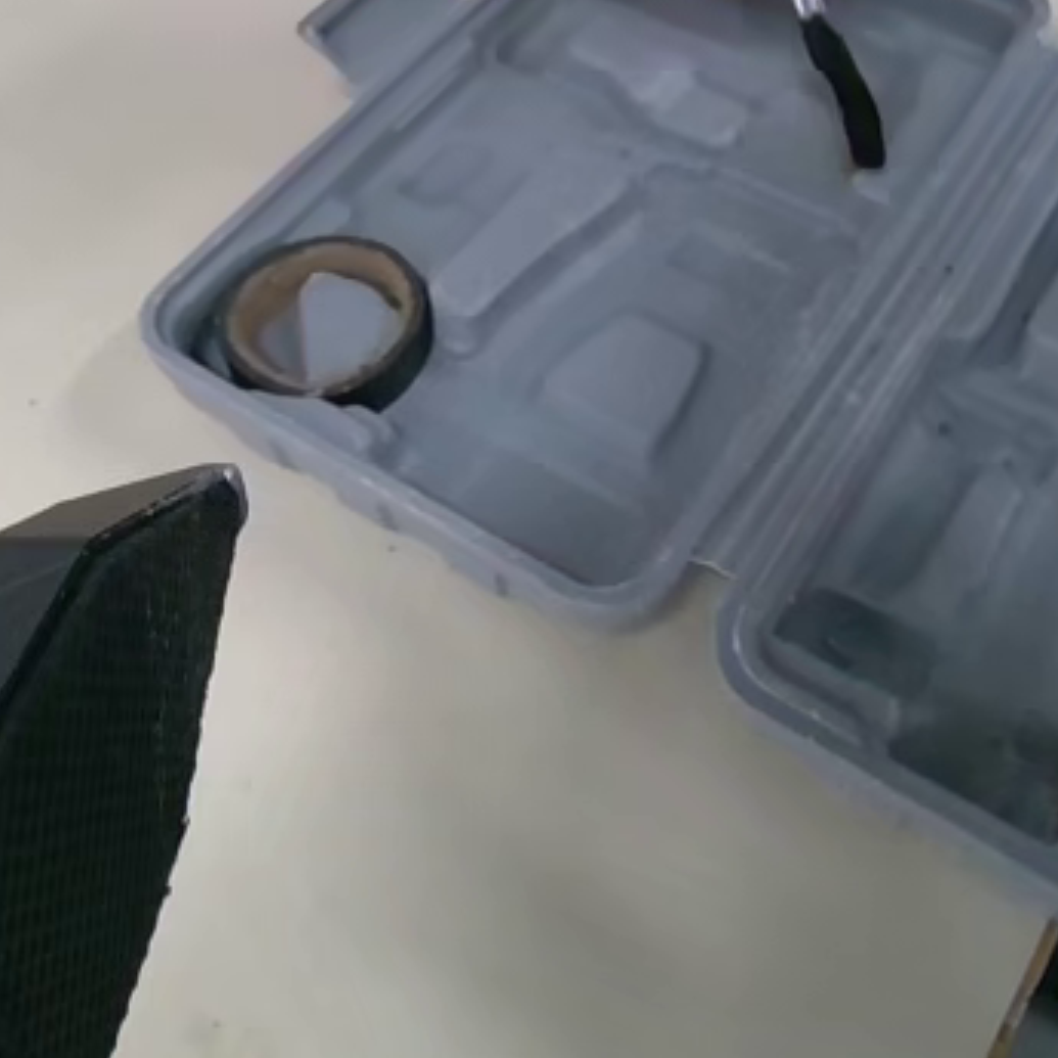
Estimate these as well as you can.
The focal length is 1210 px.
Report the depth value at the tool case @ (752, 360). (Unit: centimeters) 24.5
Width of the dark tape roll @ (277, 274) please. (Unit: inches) 1.8
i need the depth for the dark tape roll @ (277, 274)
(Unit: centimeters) 25.4
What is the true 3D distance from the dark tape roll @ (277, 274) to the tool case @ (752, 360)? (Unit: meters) 0.100
